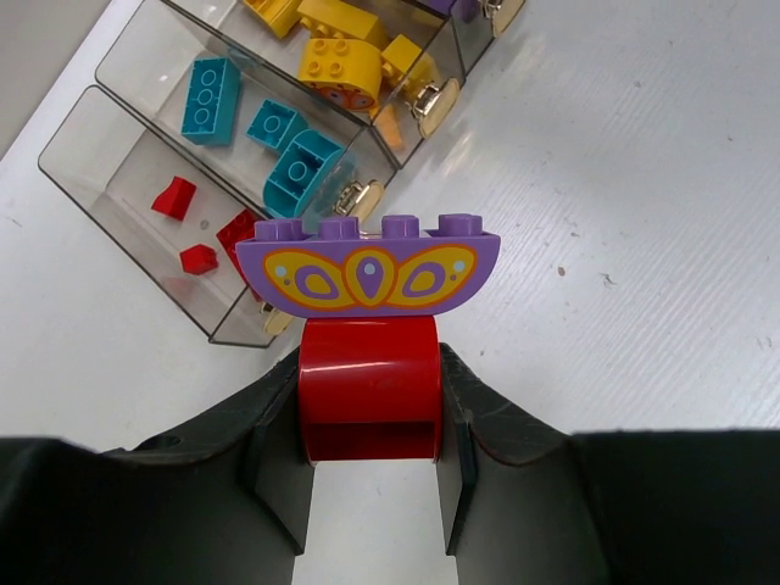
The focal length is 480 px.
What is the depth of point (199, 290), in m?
0.36
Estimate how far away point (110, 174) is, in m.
0.41
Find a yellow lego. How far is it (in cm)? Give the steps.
Location: (343, 67)
Opposite edges: (301, 65), (380, 79)
Size in the image = √((380 − 301)² + (79 − 65)²) = 80 px
Physical size ≈ 5.6 cm
Depth = focal length × physical size / size in the image = 480 × 5.6 / 80 = 33.6 cm
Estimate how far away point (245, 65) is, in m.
0.35
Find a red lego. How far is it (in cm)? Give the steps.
Location: (174, 200)
Opposite edges: (166, 214), (183, 180)
Size in the image = √((183 − 166)² + (214 − 180)²) = 38 px
Physical size ≈ 3.0 cm
Depth = focal length × physical size / size in the image = 480 × 3.0 / 38 = 37.9 cm
